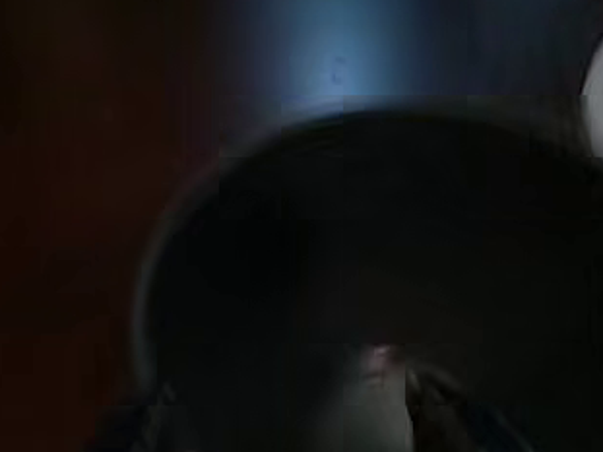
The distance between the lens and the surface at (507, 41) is 0.373 m.
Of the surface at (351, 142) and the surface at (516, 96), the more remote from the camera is the surface at (516, 96).
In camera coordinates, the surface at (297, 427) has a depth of 0.190 m.
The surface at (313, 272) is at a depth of 0.200 m.
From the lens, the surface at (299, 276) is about 0.198 m away.
